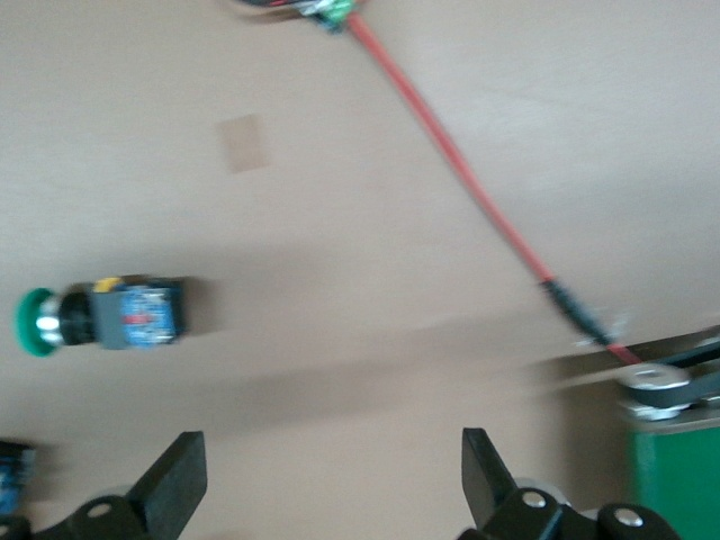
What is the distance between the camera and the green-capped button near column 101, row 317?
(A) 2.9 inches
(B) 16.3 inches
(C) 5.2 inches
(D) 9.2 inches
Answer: (D) 9.2 inches
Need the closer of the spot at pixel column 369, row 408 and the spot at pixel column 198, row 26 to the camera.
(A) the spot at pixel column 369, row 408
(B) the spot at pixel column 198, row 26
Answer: (B) the spot at pixel column 198, row 26
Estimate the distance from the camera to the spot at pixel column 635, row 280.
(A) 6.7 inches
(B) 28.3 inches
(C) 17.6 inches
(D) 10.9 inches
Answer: (D) 10.9 inches
